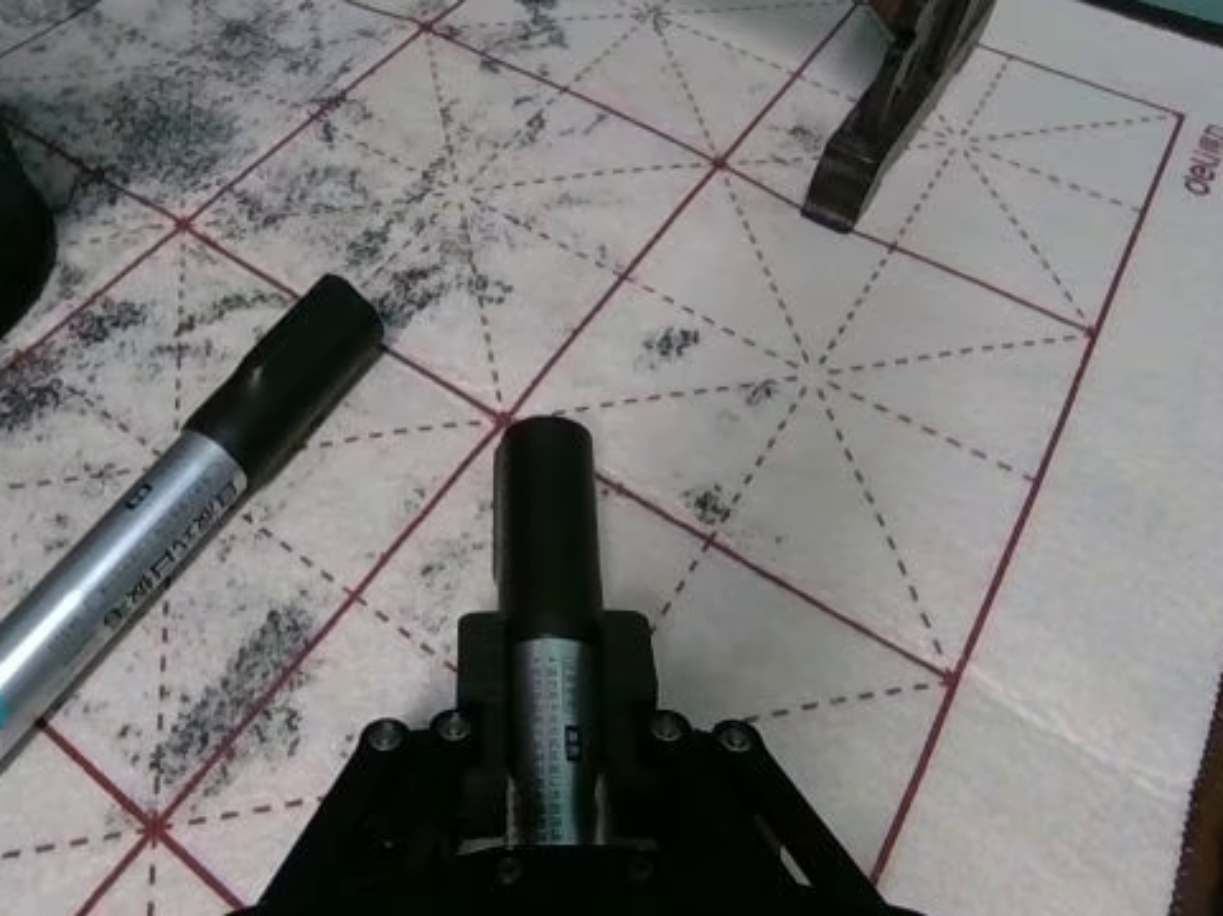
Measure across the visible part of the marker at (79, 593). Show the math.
True size ≈ 1.7 cm
Edges: (54, 569), (120, 632)
Size in the image = √((120 − 54)² + (632 − 569)²) = 91 px
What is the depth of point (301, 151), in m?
0.273
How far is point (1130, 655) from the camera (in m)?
0.185
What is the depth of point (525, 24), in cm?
31.1
